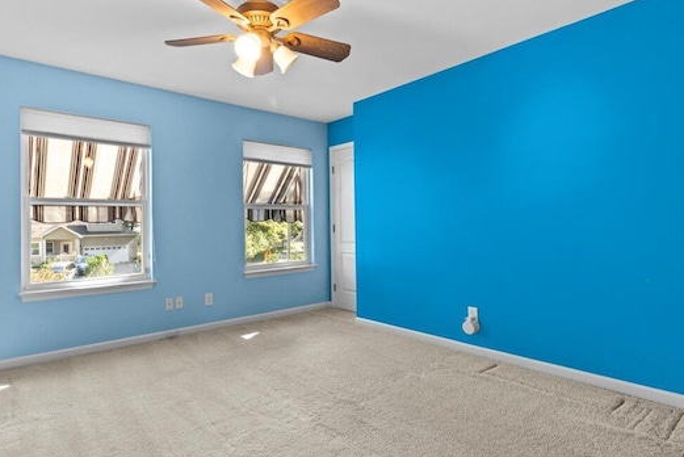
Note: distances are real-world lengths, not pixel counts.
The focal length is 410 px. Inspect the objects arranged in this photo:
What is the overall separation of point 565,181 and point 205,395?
2.91m

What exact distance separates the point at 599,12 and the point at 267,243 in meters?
3.83

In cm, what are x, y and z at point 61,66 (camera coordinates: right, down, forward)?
(-241, -139, 336)

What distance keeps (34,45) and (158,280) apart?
7.26 feet

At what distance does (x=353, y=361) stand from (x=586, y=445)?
5.53 ft

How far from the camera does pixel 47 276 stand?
11.3 ft

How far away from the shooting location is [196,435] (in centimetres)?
217

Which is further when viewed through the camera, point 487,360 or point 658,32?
point 487,360

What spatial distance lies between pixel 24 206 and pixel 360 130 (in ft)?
10.7

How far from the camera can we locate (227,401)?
2590 mm

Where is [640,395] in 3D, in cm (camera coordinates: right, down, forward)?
(188, 106, 270)

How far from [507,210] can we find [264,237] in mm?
2825

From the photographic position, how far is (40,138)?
336cm

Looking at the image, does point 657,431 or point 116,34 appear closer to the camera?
point 657,431

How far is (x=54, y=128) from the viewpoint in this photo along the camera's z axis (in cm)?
339

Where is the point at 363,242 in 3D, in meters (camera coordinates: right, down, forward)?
(0.23, 0.15, 4.61)

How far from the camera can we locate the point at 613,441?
2.16m

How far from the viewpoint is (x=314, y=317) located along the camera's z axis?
4928mm

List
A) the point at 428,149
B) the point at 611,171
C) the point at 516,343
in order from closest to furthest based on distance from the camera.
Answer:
the point at 611,171
the point at 516,343
the point at 428,149

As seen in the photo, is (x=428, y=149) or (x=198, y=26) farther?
(x=428, y=149)

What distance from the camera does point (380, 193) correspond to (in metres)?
4.40

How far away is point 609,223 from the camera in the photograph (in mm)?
2824

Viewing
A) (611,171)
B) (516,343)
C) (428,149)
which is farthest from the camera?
(428,149)
